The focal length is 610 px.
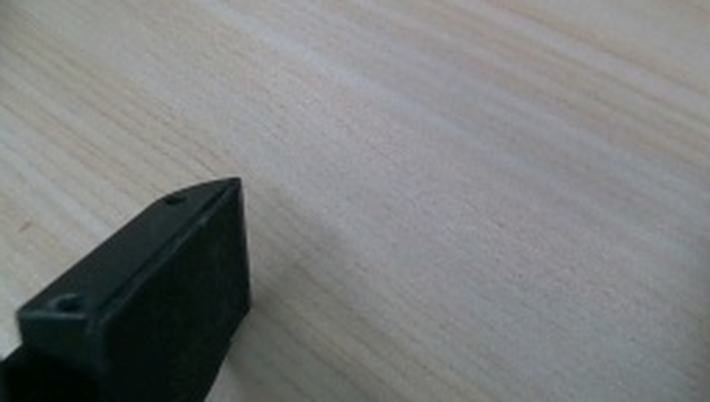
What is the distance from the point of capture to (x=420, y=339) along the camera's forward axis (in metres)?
0.099

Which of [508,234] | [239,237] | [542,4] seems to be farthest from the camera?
[542,4]

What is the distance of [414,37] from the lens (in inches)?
4.93

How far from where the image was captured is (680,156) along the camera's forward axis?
106 mm

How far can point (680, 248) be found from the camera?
0.325ft

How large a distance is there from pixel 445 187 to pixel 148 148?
0.057 m

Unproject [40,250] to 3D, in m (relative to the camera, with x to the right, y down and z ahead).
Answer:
(-0.054, 0.008, 0.115)

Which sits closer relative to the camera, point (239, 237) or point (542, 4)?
point (239, 237)

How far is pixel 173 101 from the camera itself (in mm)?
126

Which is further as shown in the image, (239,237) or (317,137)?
(317,137)

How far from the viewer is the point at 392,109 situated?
11.8 centimetres

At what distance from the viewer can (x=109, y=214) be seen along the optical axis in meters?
0.117

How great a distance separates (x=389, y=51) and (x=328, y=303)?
2.11 inches

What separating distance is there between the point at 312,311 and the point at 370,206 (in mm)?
21

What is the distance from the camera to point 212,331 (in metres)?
0.078

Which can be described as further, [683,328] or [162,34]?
[162,34]

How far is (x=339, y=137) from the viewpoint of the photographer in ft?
0.385

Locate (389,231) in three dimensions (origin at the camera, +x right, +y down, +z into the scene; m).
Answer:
(0.006, 0.005, 0.108)

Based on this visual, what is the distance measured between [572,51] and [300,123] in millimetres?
57

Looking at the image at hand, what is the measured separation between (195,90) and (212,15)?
0.78 inches

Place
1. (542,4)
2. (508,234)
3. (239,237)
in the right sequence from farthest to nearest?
(542,4), (508,234), (239,237)

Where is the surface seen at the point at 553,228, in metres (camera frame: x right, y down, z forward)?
(0.035, 0.005, 0.104)
